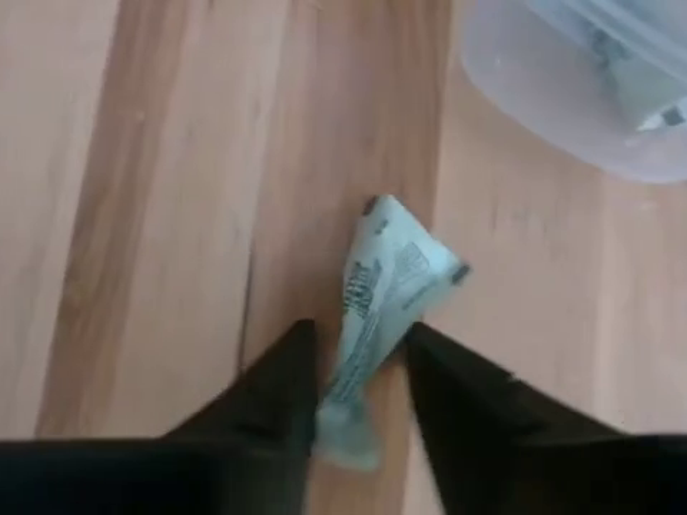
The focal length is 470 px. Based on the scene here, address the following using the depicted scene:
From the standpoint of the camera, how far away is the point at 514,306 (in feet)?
0.384

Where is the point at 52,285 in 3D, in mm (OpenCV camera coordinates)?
(-71, 7, 109)

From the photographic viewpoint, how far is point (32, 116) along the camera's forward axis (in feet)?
0.370

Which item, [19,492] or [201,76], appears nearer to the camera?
[19,492]

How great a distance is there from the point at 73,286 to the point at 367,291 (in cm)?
7.1

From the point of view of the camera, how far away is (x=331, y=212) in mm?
116

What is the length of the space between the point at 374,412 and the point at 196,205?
0.066 m

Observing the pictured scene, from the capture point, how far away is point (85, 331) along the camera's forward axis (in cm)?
10.8

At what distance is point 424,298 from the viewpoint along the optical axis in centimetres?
10.3

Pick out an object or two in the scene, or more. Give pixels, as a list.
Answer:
- clear cup (614, 79)

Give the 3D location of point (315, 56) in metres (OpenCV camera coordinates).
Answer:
(-0.007, -0.052, 0.120)

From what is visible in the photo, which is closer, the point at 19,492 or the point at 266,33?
the point at 19,492

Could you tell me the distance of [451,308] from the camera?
0.116 m

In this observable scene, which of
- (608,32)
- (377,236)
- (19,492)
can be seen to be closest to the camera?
(19,492)

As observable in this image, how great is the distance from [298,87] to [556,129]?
0.068m

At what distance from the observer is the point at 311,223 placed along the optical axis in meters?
0.116

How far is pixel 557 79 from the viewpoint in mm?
125

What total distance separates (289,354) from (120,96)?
8.0cm
